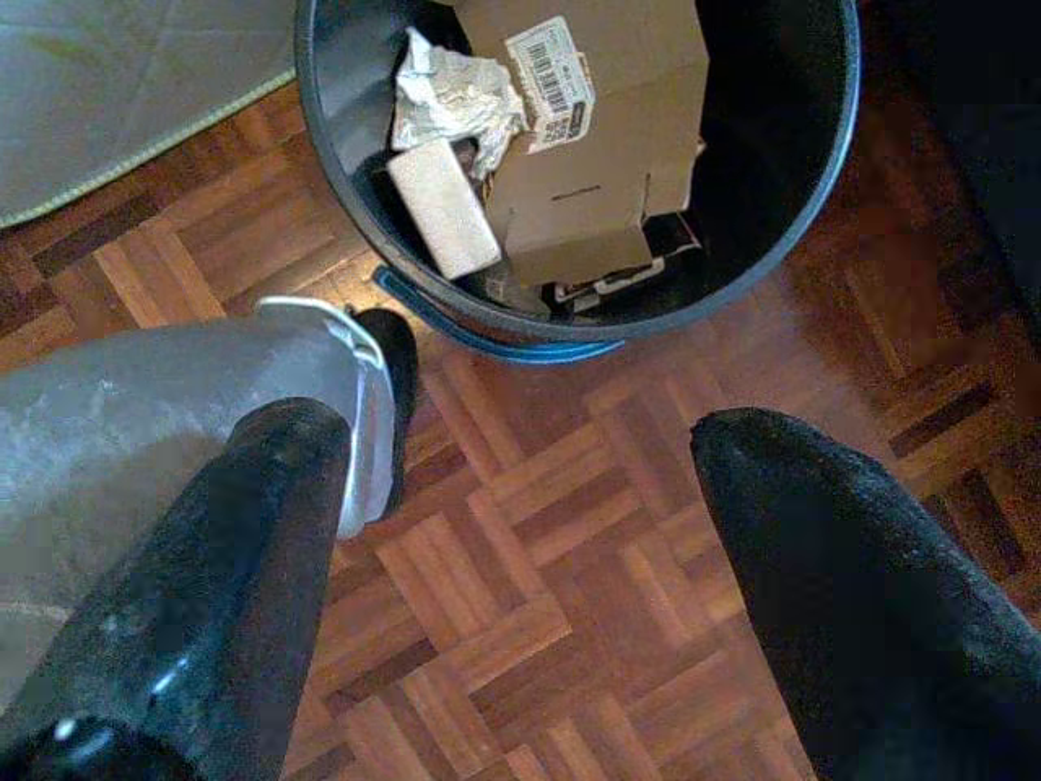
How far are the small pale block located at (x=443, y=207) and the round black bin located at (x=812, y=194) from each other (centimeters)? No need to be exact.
about 21 cm
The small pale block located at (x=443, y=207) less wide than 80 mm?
yes
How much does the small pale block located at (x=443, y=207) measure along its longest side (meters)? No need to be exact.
about 0.08 m
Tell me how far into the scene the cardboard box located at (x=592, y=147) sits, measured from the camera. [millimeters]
about 440 mm
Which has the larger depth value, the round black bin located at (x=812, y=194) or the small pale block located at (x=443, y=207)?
the small pale block
